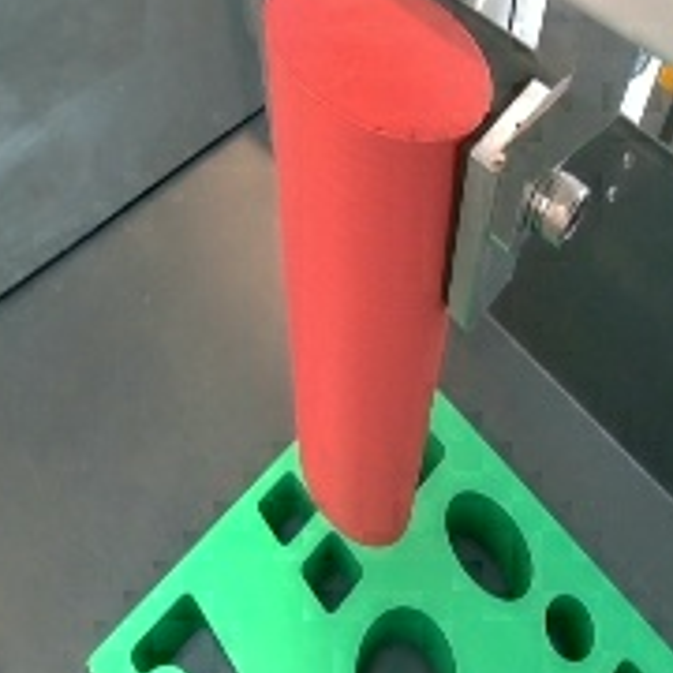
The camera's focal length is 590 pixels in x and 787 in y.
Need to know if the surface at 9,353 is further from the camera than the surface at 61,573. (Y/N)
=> Y
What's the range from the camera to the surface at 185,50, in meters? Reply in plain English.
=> It's 0.546 m away.
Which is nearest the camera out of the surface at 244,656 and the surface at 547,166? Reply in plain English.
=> The surface at 547,166 sits closer.
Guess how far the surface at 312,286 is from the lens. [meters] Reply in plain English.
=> The camera is 0.137 m from the surface at 312,286.
